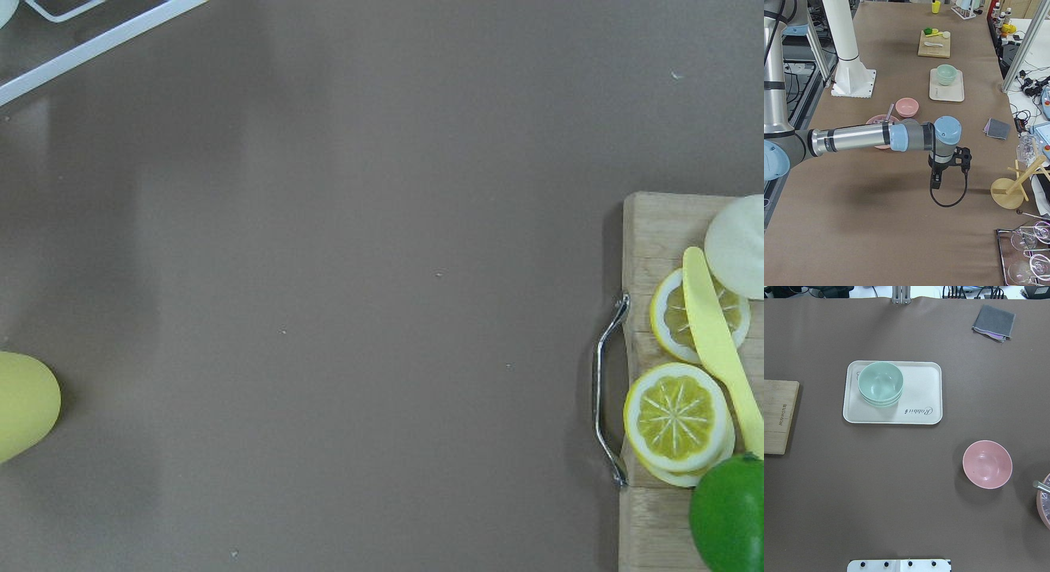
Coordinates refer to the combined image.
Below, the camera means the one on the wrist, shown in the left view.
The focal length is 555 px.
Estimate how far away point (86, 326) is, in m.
0.334
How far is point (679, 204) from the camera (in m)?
0.331
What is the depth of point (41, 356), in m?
0.332
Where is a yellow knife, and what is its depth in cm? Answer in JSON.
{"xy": [718, 335], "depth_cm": 31.6}
